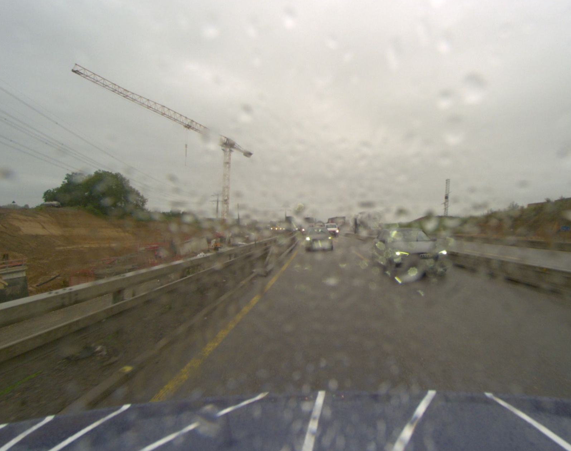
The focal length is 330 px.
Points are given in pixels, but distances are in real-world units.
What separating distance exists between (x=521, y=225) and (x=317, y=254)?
26944 mm

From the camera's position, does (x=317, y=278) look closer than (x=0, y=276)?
Yes

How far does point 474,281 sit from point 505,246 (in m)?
14.4

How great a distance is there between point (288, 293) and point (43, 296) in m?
58.2

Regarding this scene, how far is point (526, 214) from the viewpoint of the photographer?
3290cm

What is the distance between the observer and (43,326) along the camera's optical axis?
3.21 metres

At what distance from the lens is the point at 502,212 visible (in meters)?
36.5

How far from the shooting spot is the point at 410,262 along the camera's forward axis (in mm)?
9804

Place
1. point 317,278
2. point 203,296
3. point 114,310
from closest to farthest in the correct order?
point 114,310
point 203,296
point 317,278

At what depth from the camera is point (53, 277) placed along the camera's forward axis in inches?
2362

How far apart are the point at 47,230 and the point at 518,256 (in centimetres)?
9215

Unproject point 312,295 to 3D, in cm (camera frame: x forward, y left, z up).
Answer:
(791, -74, -170)

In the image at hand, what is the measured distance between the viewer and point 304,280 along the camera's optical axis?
9.93 metres

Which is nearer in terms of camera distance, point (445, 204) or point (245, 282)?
point (245, 282)

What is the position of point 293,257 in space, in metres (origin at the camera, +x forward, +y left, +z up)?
(17.47, -0.63, -1.71)

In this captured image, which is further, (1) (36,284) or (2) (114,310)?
(1) (36,284)

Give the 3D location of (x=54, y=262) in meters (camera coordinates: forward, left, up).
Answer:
(66.14, 42.04, -6.98)

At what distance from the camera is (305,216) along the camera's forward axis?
5983 cm

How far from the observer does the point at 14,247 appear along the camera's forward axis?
222 ft

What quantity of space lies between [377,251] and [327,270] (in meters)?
1.96

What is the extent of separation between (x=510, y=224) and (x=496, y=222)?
6.06 ft

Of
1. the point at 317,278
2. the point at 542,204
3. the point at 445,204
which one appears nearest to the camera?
the point at 317,278

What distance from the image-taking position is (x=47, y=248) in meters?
75.0
